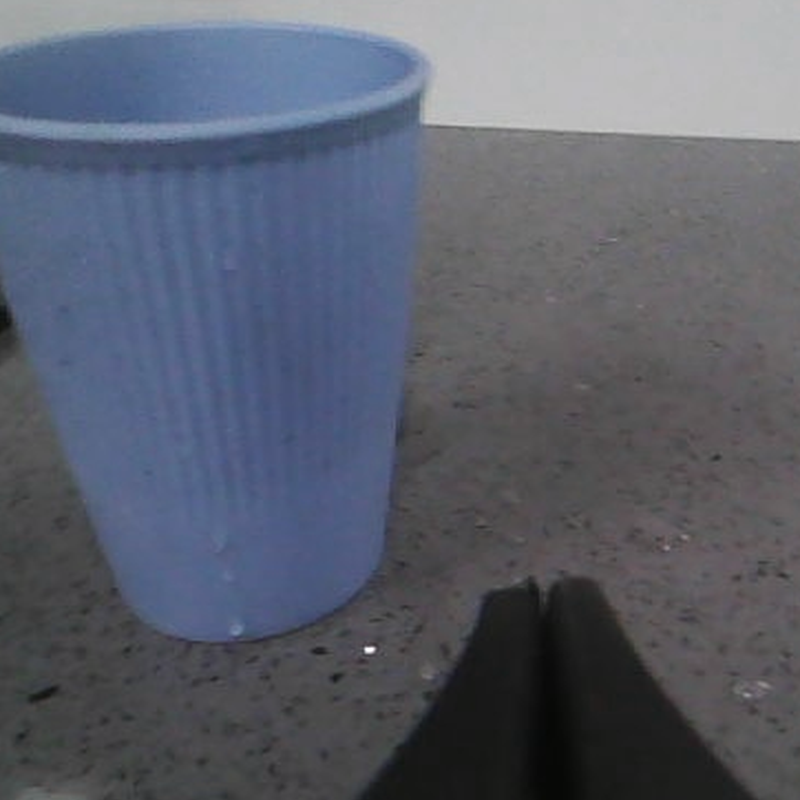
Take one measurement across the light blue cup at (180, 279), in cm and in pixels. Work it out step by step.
Real span ≈ 12.3 cm
Edge pixels: (180, 25), (180, 635)
Span in the image = 635 − 25 = 610 px
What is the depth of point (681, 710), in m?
0.202
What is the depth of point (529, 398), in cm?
30.5
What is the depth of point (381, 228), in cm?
18.7
